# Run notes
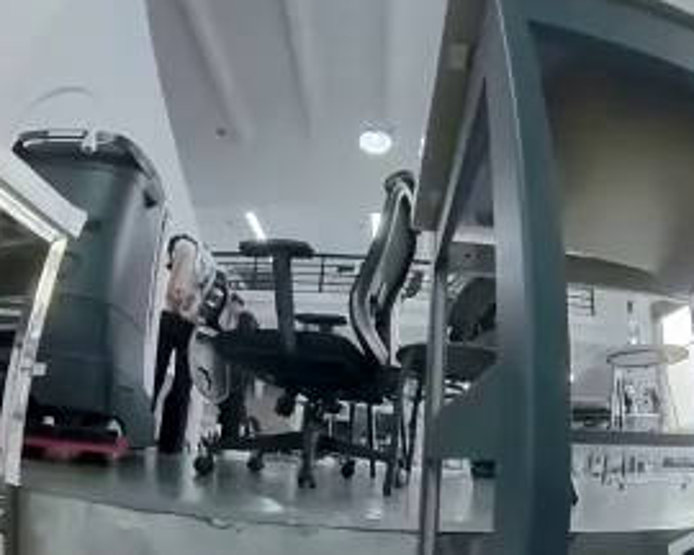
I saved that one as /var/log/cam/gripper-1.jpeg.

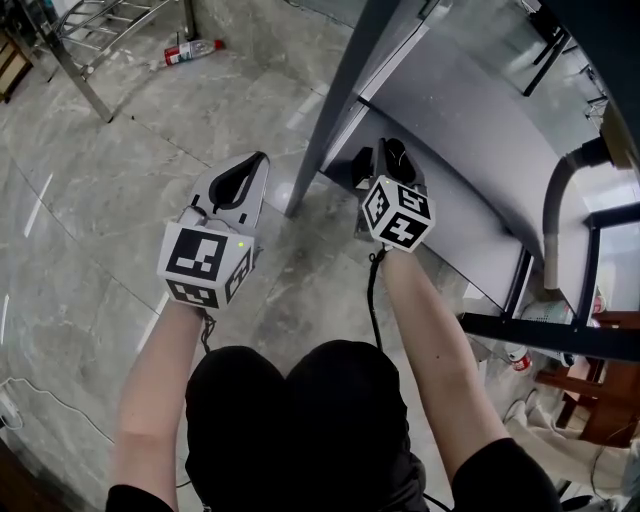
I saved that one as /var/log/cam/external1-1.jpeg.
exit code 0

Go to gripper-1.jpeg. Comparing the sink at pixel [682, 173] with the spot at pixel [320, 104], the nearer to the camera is the sink at pixel [682, 173].
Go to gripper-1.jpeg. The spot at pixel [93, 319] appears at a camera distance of 104.2 cm.
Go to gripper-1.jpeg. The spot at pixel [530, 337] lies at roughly 13.8 cm from the camera.
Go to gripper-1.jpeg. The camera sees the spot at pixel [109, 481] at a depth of 65.1 cm.
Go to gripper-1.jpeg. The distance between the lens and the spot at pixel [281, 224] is 753.0 cm.
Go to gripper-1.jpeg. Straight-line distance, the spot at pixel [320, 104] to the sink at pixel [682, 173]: 720.1 cm.
